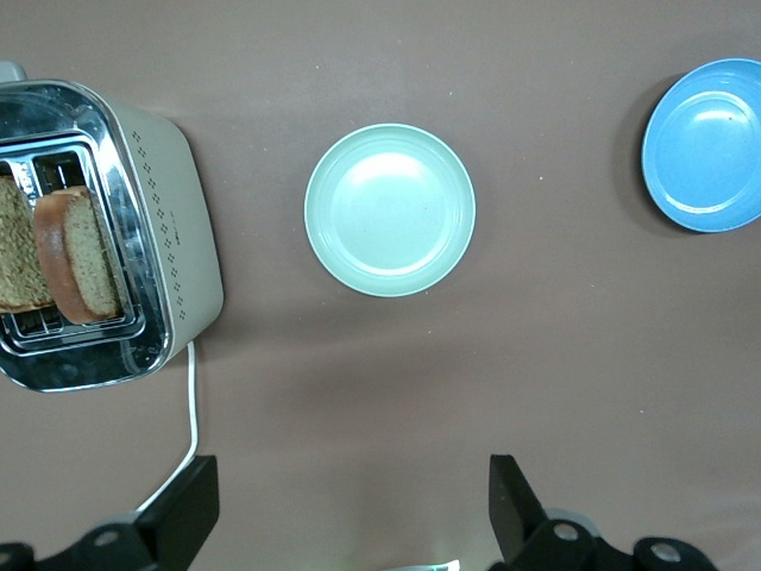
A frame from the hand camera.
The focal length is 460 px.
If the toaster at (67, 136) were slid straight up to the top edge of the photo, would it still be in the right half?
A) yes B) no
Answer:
B)
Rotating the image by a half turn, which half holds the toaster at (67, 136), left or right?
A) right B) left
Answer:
A)
